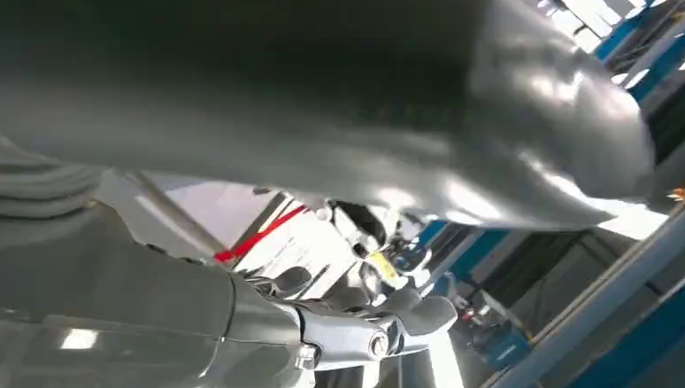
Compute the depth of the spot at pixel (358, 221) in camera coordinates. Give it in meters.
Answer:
About 2.04 m.
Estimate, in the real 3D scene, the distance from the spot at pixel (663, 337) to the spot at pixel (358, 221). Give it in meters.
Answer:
About 1.67 m.
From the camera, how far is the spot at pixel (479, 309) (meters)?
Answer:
About 2.16 m.
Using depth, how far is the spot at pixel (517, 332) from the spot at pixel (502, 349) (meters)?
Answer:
About 0.13 m.
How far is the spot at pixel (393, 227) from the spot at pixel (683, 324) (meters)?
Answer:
About 1.55 m.
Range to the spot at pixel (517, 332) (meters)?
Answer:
About 2.10 m.
